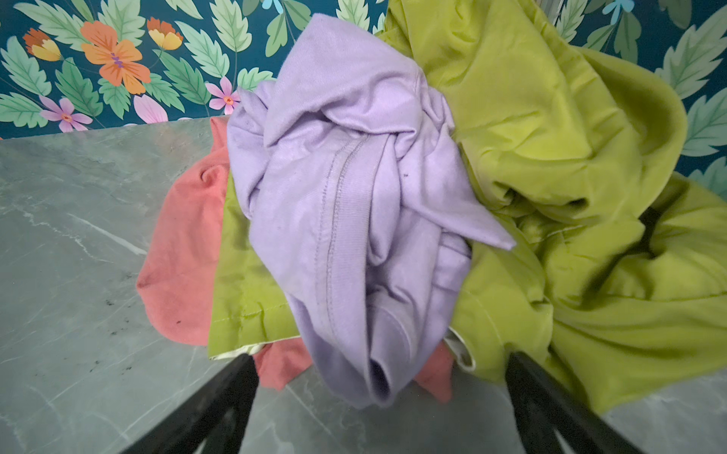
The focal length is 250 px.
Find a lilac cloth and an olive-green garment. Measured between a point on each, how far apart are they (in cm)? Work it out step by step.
Lilac cloth: pixel (359, 205), depth ≈ 12.9 cm
Olive-green garment: pixel (604, 295), depth ≈ 11.9 cm
Gap across the image ≈ 12.2 cm
Depth gap = 12.9 - 11.9 = 1.0 cm
Distance = sqrt(gap across the image^2 + depth gap^2) = sqrt(12.2^2 + 1.0^2) = 12.2 cm
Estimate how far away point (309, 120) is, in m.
0.167
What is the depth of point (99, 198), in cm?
27.7
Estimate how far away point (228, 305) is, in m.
0.151
